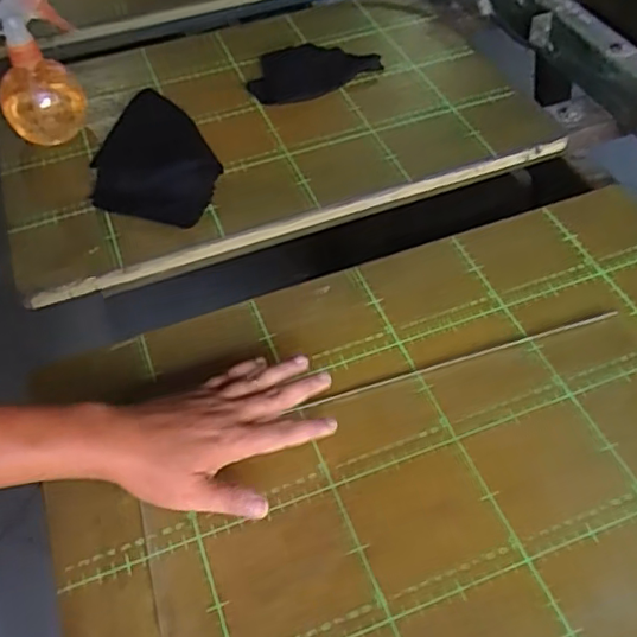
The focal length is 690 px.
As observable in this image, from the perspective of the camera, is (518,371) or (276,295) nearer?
(518,371)

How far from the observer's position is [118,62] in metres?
0.89

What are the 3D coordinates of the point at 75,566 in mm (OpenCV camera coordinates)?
(-168, 172, 476)

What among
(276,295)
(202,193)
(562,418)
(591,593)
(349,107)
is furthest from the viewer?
(349,107)

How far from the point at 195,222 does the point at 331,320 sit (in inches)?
7.28

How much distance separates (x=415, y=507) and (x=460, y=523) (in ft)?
0.11

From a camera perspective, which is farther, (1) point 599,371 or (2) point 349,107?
(2) point 349,107

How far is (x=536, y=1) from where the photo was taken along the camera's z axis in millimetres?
842

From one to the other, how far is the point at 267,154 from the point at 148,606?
47.6 cm

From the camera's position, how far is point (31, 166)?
759 mm

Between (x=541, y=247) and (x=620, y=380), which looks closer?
(x=620, y=380)

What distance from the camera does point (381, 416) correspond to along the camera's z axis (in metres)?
0.54

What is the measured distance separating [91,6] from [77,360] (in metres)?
0.78

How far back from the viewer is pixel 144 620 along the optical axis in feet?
1.49

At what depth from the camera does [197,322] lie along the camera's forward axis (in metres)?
0.61

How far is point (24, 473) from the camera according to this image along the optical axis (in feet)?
1.43

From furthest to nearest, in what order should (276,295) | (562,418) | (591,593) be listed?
(276,295), (562,418), (591,593)

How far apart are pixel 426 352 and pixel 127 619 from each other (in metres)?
0.30

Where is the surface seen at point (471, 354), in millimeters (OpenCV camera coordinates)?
(128, 30, 573)

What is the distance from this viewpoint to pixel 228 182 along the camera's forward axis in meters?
0.73

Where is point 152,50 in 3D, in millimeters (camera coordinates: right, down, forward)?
(-220, -355, 914)

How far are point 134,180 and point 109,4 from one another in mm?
559

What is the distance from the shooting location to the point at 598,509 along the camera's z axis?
481 millimetres
